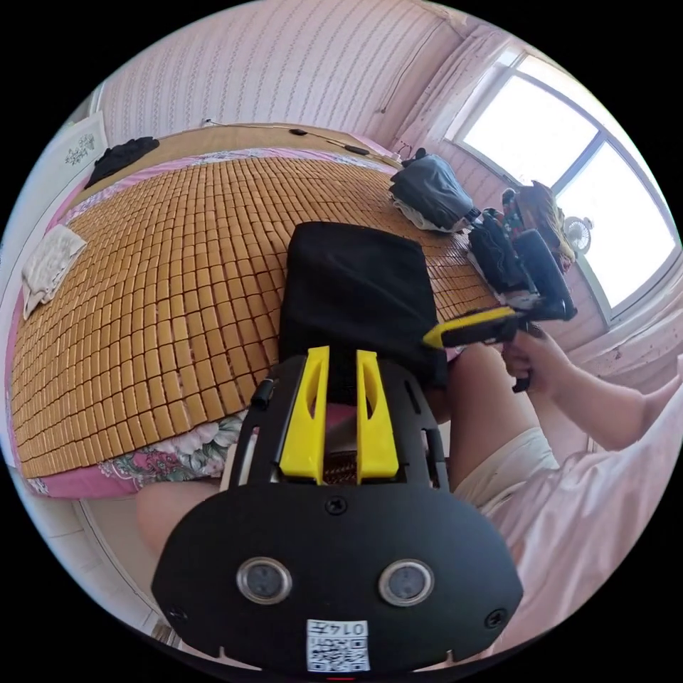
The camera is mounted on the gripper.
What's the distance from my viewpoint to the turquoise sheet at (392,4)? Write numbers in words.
no turquoise sheet in view
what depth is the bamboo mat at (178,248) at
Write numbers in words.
thirty-three centimetres
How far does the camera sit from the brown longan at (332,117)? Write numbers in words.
brown longan not found
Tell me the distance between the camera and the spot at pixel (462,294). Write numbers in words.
fifty-eight centimetres
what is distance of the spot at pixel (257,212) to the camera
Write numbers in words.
forty-five centimetres
